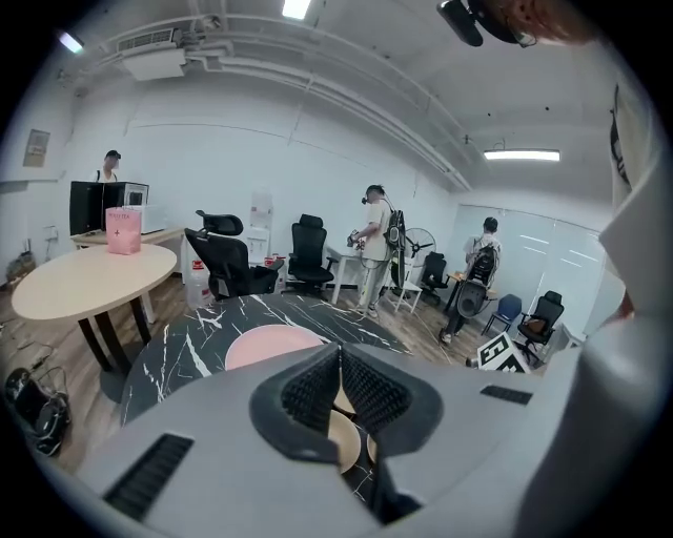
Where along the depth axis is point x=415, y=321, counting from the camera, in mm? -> Approximately 2181 millimeters.
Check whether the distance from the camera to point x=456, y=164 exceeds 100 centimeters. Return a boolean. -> True
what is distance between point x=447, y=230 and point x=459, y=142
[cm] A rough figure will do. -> Approximately 201 centimeters.
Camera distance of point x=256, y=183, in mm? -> Approximately 1762 millimeters.
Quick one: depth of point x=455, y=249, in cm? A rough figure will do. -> Approximately 323 centimeters.
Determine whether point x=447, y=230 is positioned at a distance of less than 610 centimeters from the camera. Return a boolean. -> True
